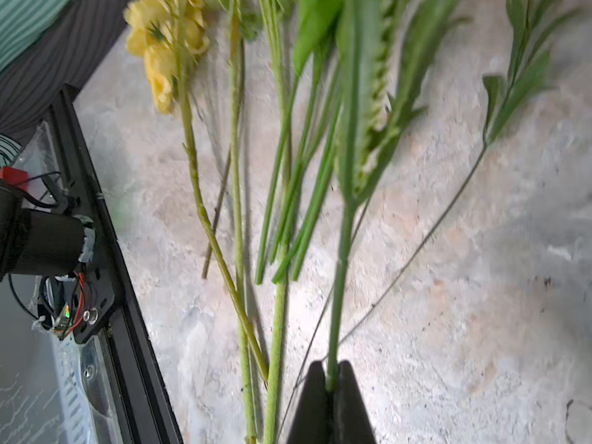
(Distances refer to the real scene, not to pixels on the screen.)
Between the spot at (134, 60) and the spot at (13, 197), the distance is 0.231 m.
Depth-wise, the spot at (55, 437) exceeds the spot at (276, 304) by 0.108 m.
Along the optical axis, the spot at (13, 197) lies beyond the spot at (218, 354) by 0.052 m.
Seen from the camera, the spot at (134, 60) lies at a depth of 0.458 m.
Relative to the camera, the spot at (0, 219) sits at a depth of 0.318 m.
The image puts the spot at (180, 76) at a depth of 0.330 m.
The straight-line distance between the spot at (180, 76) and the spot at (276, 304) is 0.235 m.
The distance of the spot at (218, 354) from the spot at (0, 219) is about 0.231 m.
